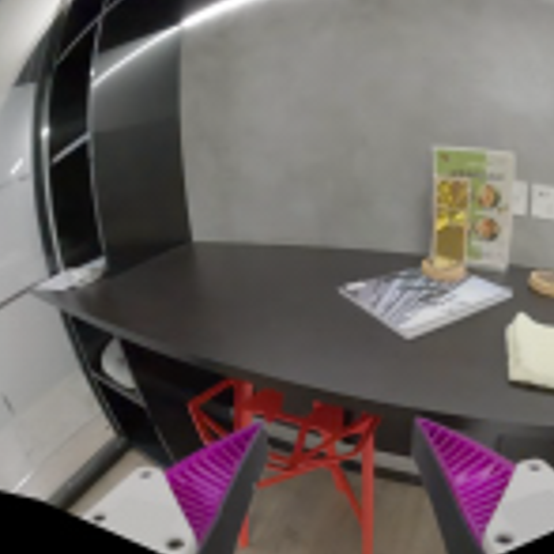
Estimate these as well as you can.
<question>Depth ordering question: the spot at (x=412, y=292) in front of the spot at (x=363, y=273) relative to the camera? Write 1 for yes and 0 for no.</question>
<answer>1</answer>
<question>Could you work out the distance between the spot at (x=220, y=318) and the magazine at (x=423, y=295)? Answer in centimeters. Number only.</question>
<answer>40.0</answer>
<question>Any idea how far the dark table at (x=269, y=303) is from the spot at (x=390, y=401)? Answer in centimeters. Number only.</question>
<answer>35.9</answer>
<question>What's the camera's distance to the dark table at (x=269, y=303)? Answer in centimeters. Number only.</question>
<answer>67.2</answer>
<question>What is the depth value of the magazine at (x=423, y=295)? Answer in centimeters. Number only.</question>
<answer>59.7</answer>
